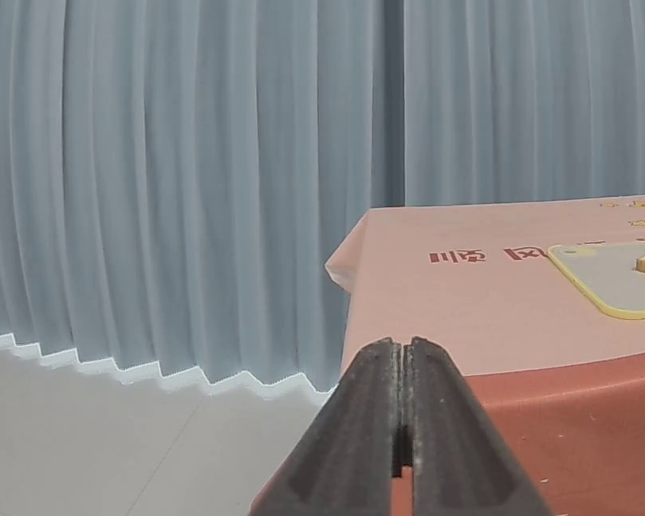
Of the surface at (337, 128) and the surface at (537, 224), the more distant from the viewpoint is the surface at (337, 128).
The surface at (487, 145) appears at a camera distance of 1192 millimeters.
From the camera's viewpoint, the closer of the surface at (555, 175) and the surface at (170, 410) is the surface at (555, 175).
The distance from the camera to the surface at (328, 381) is 1502 millimeters.
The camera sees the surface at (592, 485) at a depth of 228 millimeters.
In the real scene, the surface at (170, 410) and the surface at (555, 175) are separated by 1519 millimeters, point to point.
